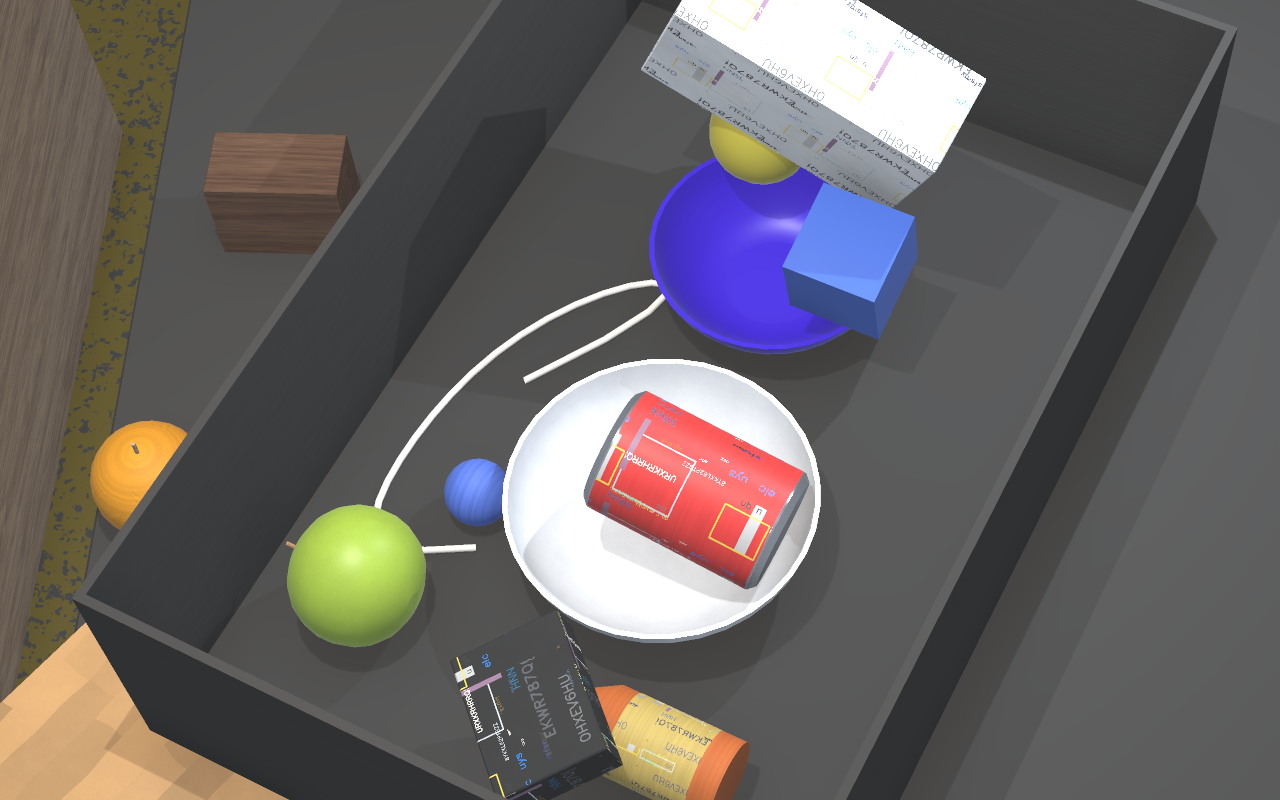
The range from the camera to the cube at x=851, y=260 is 1.38 meters.
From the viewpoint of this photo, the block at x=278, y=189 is 1.48 meters away.
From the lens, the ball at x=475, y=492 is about 1.39 meters away.
